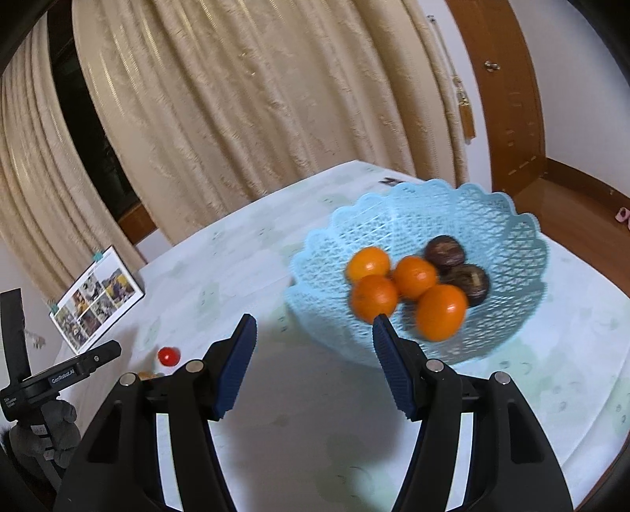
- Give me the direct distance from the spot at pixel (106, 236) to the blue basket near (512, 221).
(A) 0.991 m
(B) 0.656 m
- A
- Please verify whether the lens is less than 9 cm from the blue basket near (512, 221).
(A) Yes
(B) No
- B
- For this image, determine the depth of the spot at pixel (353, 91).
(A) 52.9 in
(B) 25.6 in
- B
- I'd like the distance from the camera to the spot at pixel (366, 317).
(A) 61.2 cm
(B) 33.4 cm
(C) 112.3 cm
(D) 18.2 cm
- D
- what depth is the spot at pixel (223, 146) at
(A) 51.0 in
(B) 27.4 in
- B
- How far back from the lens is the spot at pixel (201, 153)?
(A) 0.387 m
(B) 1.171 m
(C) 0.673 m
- C
